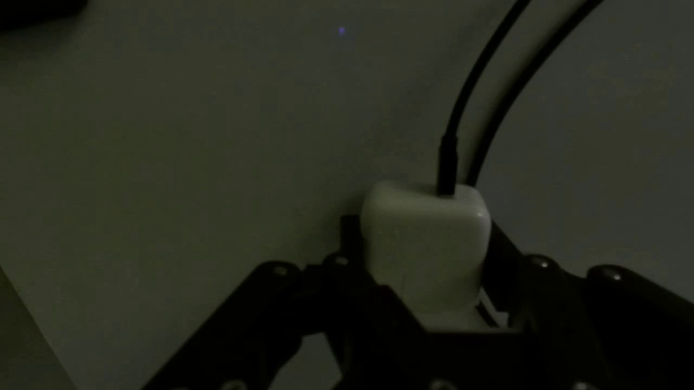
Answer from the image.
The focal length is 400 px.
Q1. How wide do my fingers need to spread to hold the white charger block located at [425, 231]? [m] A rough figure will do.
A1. 0.04 m.

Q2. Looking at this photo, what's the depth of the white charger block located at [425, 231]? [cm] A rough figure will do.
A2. 14 cm.

